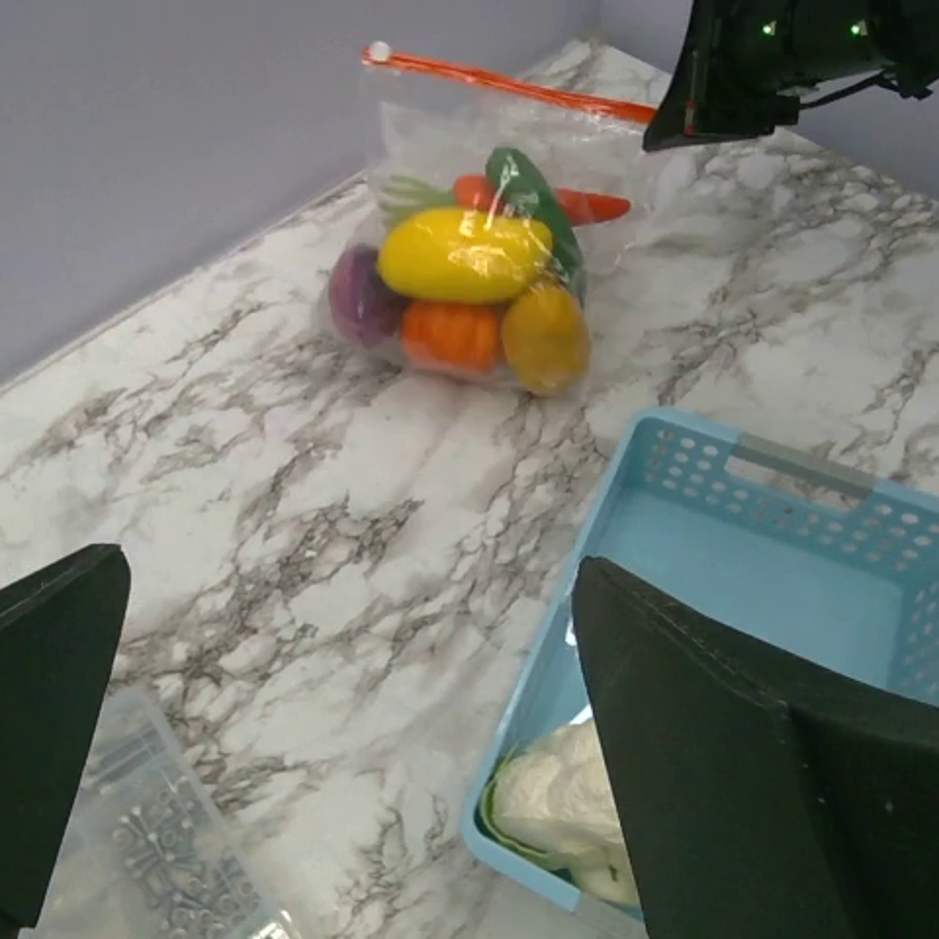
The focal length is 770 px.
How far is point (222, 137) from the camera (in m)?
0.659
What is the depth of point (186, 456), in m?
0.607
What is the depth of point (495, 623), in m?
0.513
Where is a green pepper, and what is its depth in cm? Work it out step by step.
Pixel: (515, 177)
Edge pixels: (494, 149), (584, 272)
Size in pixels = sqrt((584 - 494)^2 + (272 - 149)^2) = 152 px
Actual size: about 10.7 cm
Distance = focal length * actual size / size in pixels = 770 * 10.7 / 152 = 54.2 cm
